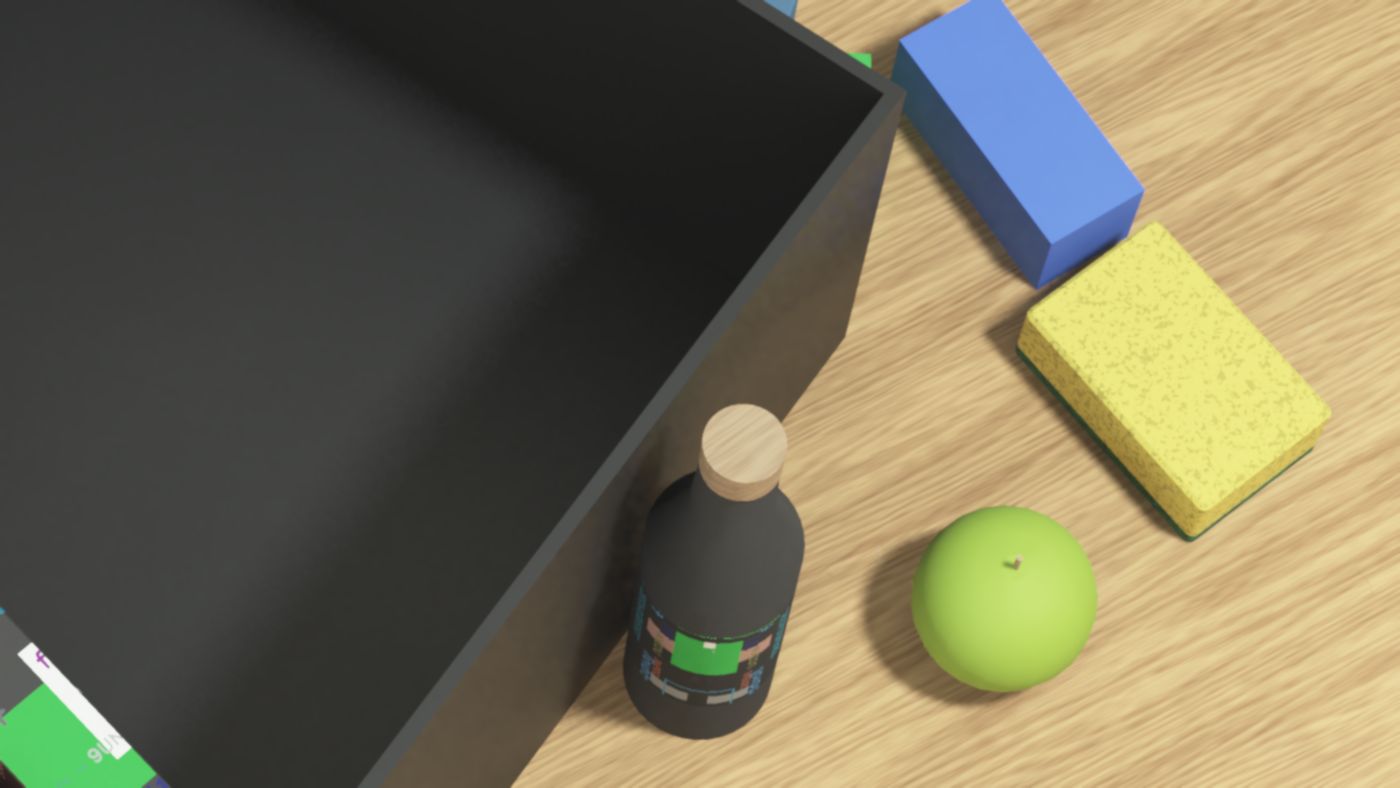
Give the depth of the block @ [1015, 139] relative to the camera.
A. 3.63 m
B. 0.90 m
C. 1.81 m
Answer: C
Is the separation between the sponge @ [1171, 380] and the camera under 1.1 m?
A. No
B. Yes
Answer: A
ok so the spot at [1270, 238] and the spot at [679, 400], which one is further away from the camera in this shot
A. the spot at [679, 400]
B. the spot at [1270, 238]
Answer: B
